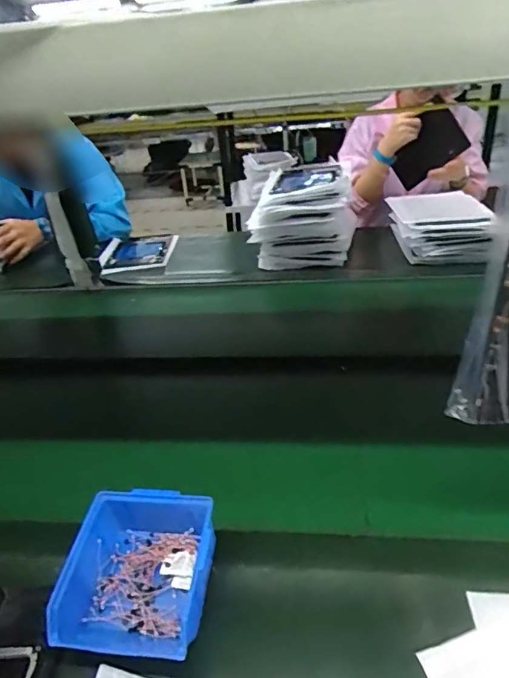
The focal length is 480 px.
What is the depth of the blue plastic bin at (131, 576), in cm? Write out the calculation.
Edges: (133, 489), (132, 657)
Physical size: about 15.6 cm
Size in the image = sqrt((133 - 132)^2 + (657 - 489)^2) = 168 px
Distance from the camera = focal length * physical size / size in the image = 480 * 15.6 / 168 = 44.6 cm
